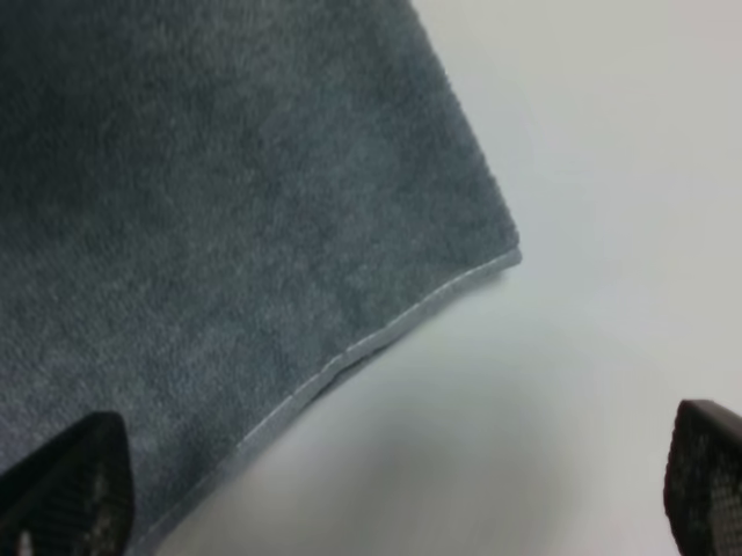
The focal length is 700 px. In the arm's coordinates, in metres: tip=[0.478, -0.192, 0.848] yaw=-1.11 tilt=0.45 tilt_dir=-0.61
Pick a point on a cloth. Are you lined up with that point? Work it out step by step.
Cloth: at (248, 188)
Going straight down, the gripper lands at: (236, 320)
Error right in the picture: about 0.004 m
Error up in the picture: about 0.039 m
Picture right, in the arm's axes = (cos(yaw), sin(yaw)) = (cos(-1.11), sin(-1.11)) = (0.445, -0.896)
Picture up, in the arm's axes = (-sin(yaw), cos(yaw)) = (0.896, 0.445)
Move = error right * picture right + error up * picture up = 0.004 * (0.445, -0.896) + 0.039 * (0.896, 0.445) = (0.037, 0.014) m
Goal = tip + move = (0.478, -0.192) + (0.037, 0.014) = (0.515, -0.178) m
Distance to move = sqrt(0.037^2 + 0.014^2) = 0.040 m
Lined up (within 0.02 m)? 0.040 >= 0.02, so no
